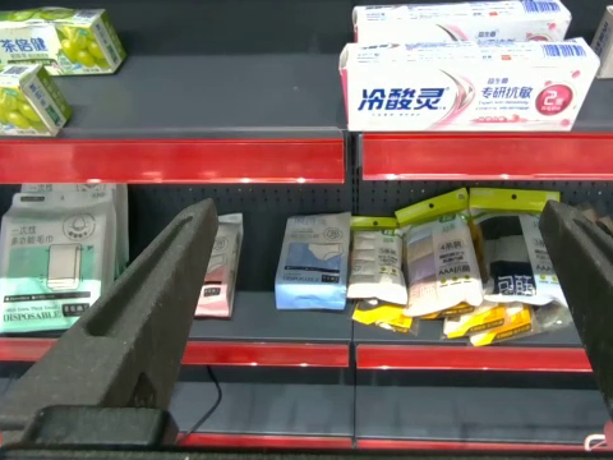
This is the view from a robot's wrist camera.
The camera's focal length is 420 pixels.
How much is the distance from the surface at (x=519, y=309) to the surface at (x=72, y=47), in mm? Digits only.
653
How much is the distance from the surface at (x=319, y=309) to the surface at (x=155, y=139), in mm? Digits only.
437
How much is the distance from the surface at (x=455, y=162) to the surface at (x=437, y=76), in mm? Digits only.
77
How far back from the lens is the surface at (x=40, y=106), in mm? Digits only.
369
